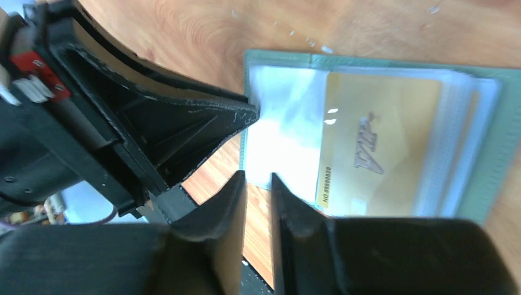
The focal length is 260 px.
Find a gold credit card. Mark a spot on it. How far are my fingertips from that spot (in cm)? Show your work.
Where the fingertips would meet: pixel (247, 178), depth ≈ 14.9 cm
Gold credit card: pixel (380, 109), depth ≈ 14.6 cm
Ahead = object depth − fingertip depth = 14.6 − 14.9 = -0.3 cm
Right of the fingertips ≈ 7.4 cm
Down from the fingertips ≈ -3.9 cm
Total distance = √(ahead² + right² + down²) = √((-0.3)² + 7.4² + (-3.9)²) = 8.4 cm
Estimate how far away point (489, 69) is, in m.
0.113
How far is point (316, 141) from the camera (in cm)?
17.9
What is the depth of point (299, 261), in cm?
5.0
